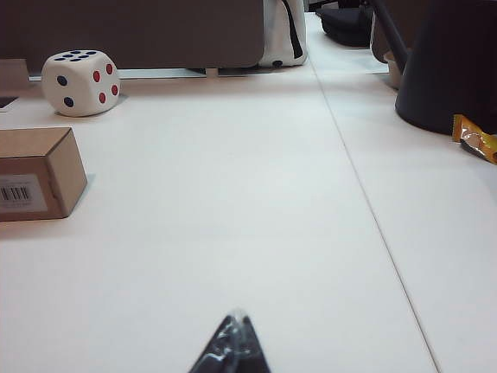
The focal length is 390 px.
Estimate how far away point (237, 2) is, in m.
0.681
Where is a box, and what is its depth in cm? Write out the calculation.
Position in the image: (39, 178)
Endpoints: (37, 128), (39, 218)
Apparent span = sqrt((39 - 37)^2 + (218 - 128)^2) = 90 px
Actual span: about 8.8 cm
Depth = focal length * actual span / apparent span = 390 * 8.8 / 90 = 38.1 cm
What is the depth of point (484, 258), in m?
0.322
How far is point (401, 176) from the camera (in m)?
0.435
